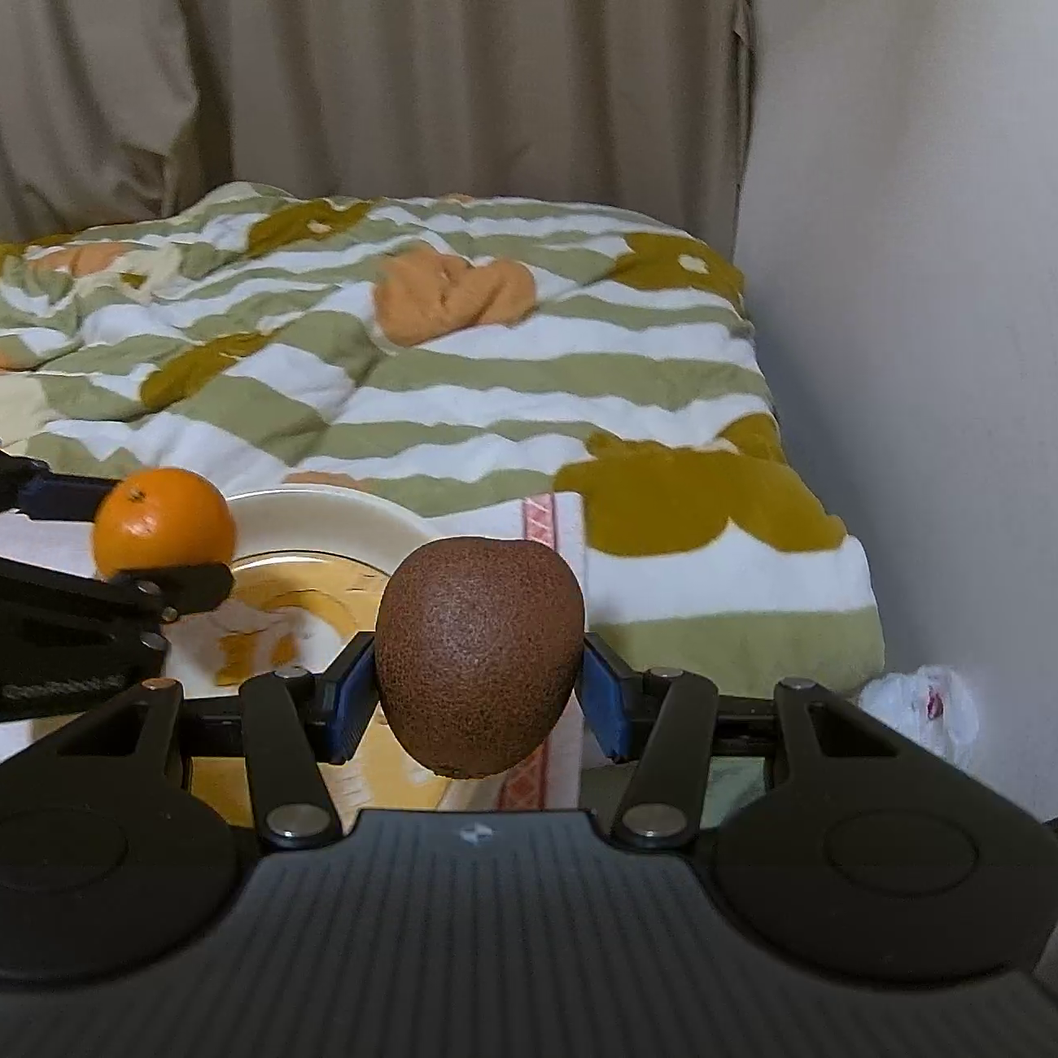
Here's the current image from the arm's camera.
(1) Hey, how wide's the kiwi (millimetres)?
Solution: 43
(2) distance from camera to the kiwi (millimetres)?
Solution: 119
